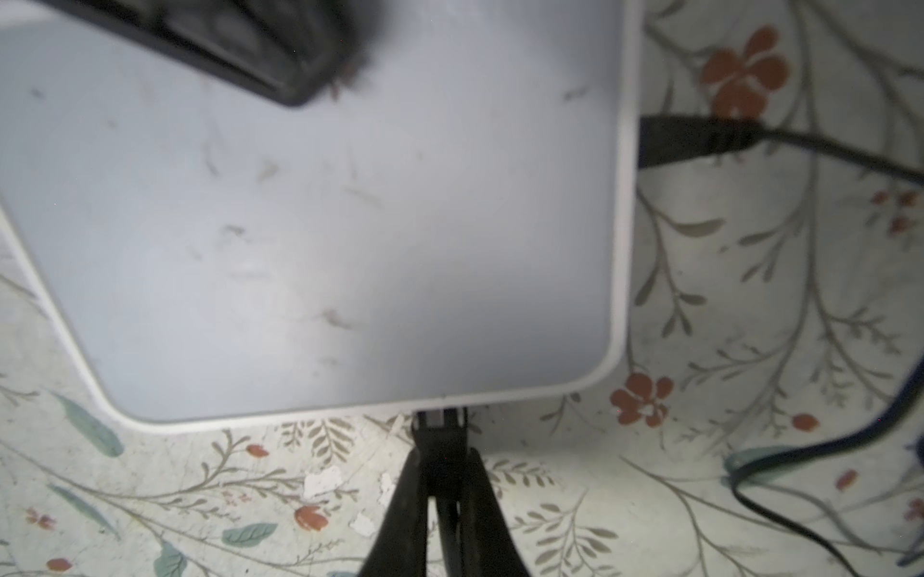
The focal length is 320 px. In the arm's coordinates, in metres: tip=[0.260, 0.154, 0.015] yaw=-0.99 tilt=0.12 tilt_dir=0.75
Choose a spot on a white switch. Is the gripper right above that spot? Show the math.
White switch: pixel (350, 225)
Spot straight below the gripper: (442, 446)
Gap right in the picture ≈ -0.016 m
Gap up in the picture ≈ 0.069 m
Picture right, in the arm's axes = (cos(yaw), sin(yaw)) = (cos(-0.99), sin(-0.99)) = (0.549, -0.836)
Picture up, in the arm's axes = (-sin(yaw), cos(yaw)) = (0.836, 0.549)
Move = gap right × picture right + gap up × picture up = -0.016 × (0.549, -0.836) + 0.069 × (0.836, 0.549) = (0.049, 0.051) m
New position = tip + move = (0.260, 0.154) + (0.049, 0.051) = (0.309, 0.205) m
Distance to move = √(0.049² + 0.051²) = 0.071 m
Lined up (within 0.02 m)? 0.071 ≥ 0.02, so no
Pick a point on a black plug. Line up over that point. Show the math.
Black plug: pixel (688, 141)
Spot straight below the gripper: (442, 446)
Gap right in the picture ≈ 0.052 m
Gap up in the picture ≈ 0.083 m
Picture right, in the arm's axes = (cos(yaw), sin(yaw)) = (cos(-0.99), sin(-0.99)) = (0.549, -0.836)
Picture up, in the arm's axes = (-sin(yaw), cos(yaw)) = (0.836, 0.549)
Move = gap right × picture right + gap up × picture up = 0.052 × (0.549, -0.836) + 0.083 × (0.836, 0.549) = (0.098, 0.002) m
New position = tip + move = (0.260, 0.154) + (0.098, 0.002) = (0.358, 0.156) m
Distance to move = √(0.098² + 0.002²) = 0.098 m
Already lined up (within 0.02 m)? 0.098 ≥ 0.02, so no
